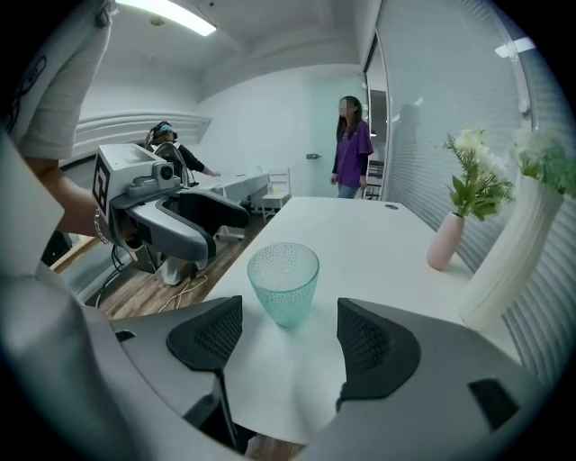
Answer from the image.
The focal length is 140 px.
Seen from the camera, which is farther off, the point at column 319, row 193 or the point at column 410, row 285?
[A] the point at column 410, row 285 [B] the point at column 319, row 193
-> [B]
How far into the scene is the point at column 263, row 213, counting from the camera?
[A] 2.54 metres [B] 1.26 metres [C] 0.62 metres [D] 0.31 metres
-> [A]
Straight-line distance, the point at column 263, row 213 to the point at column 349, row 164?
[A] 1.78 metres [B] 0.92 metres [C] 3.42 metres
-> [A]
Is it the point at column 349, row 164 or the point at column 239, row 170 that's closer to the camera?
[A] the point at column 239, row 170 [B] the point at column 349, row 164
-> [B]
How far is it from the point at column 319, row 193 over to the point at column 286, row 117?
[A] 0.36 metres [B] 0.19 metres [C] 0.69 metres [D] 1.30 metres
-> [D]
